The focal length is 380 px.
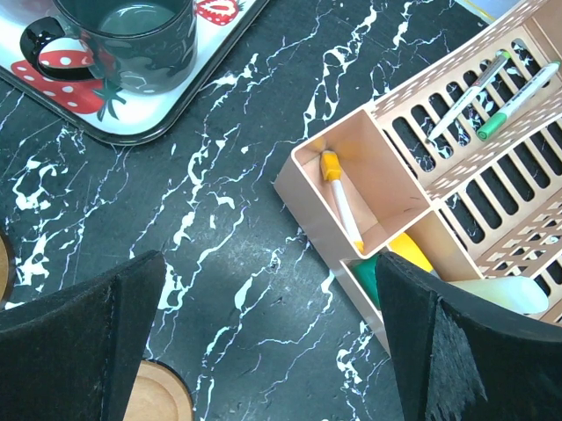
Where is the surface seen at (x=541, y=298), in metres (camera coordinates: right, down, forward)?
(0.146, 0.049, 0.208)

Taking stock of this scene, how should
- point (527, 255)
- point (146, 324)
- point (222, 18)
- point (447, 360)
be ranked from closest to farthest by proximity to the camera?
point (447, 360), point (146, 324), point (527, 255), point (222, 18)

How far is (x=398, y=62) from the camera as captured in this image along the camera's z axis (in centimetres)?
36.8

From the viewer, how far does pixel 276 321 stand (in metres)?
0.311

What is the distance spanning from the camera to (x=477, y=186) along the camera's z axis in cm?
35.9

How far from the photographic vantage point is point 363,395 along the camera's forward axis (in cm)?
31.3

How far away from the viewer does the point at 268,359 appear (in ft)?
1.003

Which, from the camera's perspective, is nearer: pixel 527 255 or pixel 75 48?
pixel 527 255

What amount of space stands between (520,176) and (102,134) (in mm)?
381

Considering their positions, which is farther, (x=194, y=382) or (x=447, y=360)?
(x=194, y=382)

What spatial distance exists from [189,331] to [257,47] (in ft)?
0.829

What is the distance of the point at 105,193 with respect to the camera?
0.306 metres

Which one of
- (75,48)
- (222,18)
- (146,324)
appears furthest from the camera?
(222,18)

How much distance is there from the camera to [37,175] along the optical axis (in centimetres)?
30.0

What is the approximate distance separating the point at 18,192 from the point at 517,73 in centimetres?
47.1

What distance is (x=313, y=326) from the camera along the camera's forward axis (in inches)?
12.42

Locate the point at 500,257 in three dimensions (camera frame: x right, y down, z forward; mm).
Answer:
(184, 40, 314)

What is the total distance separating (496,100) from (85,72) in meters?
0.371

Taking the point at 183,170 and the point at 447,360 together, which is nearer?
the point at 447,360

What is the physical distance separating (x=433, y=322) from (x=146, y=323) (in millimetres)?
93

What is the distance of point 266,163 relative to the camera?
0.331 m

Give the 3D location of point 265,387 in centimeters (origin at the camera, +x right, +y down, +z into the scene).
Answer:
(-1.3, 14.1, 30.2)

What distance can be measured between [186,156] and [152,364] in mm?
166
